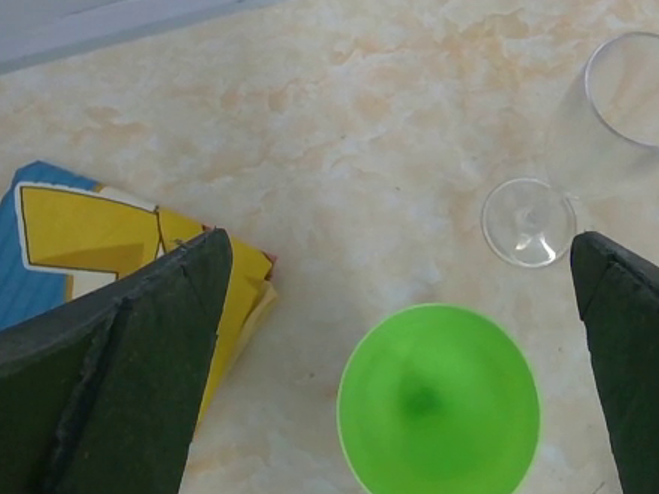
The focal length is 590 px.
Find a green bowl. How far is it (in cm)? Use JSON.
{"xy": [439, 404], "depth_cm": 26.6}
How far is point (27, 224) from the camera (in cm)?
40.0
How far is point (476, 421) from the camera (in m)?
0.25
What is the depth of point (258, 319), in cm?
39.2
